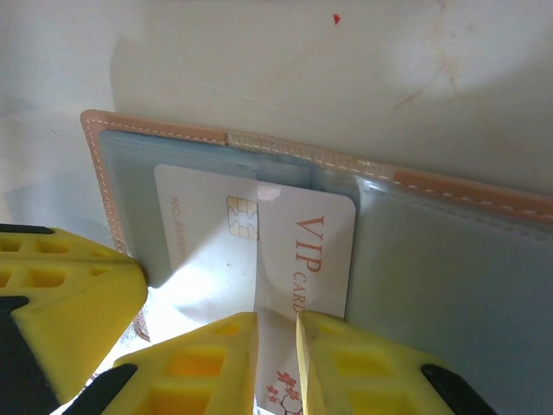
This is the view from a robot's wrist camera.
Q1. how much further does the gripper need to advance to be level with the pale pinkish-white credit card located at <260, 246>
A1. Approximately 8 mm

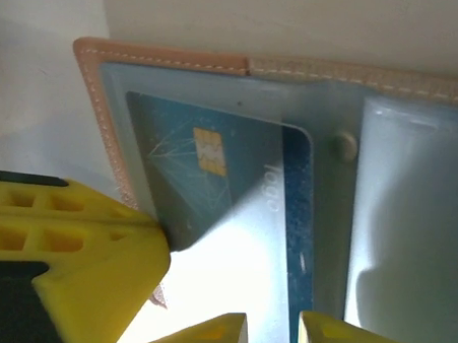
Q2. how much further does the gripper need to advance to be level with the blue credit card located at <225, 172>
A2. Approximately 16 mm

